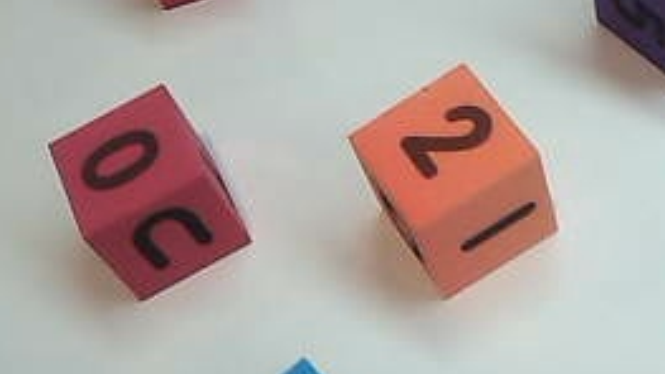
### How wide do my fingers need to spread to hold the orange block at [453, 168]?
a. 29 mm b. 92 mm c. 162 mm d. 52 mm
d

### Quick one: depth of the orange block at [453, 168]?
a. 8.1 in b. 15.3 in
b

